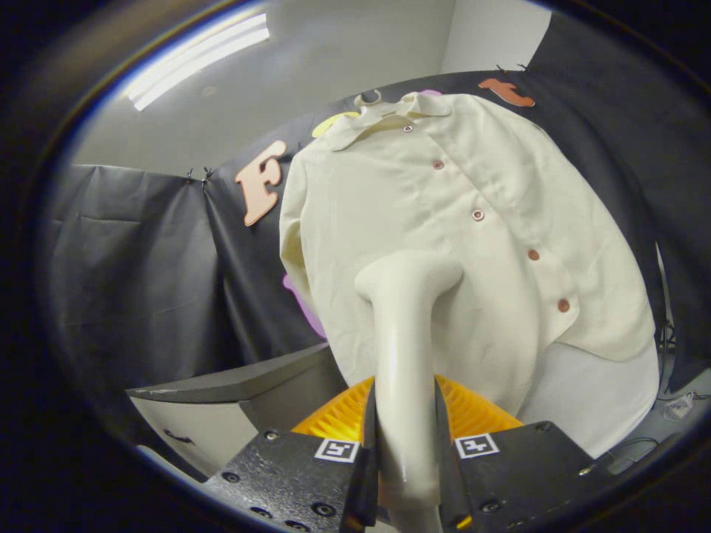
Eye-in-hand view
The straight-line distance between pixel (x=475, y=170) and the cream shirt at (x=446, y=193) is 61 millimetres.
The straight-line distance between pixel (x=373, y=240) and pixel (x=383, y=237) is 12 millimetres.
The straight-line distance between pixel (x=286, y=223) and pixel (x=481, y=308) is 280 millimetres.
